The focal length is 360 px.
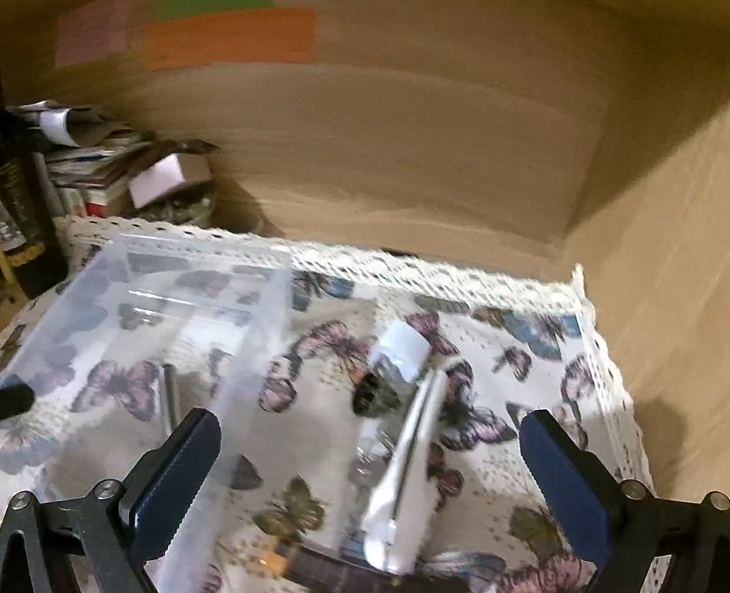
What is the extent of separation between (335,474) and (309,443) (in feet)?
0.091

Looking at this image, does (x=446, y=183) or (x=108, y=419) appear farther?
(x=446, y=183)

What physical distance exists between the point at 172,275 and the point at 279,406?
18.6 centimetres

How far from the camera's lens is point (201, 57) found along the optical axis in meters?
0.300

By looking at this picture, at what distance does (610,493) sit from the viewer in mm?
57

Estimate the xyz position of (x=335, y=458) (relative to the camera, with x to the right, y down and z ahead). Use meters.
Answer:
(-0.020, 0.105, 0.216)

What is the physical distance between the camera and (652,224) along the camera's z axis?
0.223m

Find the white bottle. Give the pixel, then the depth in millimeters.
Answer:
[395,350], 258 millimeters

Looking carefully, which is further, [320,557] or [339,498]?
[339,498]

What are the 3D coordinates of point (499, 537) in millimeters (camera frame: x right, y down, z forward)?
(85, 151, 177)

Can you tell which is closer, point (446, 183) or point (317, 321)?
point (317, 321)

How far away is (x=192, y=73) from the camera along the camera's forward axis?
0.311 meters

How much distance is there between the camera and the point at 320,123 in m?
0.348

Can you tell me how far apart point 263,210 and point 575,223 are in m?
0.370

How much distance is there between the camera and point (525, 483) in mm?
209

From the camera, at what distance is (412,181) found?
379 mm

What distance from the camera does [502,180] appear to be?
362 mm

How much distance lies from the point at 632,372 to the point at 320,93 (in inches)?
15.36
